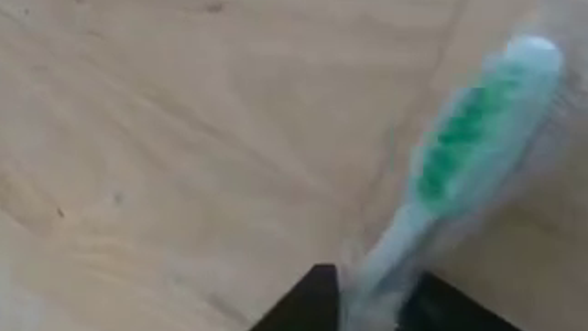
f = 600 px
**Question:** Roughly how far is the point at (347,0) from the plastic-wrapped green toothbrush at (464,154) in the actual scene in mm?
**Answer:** That's roughly 33 millimetres.

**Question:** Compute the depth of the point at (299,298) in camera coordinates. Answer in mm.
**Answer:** 87 millimetres or so.

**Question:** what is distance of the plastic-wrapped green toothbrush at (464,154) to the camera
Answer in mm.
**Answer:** Estimated at 87 millimetres.

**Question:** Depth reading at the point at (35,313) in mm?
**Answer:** That's 128 millimetres.

